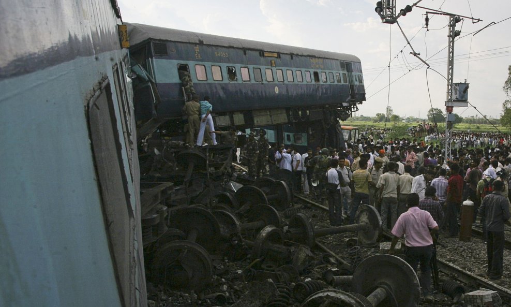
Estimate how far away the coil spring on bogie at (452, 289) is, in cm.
644.9
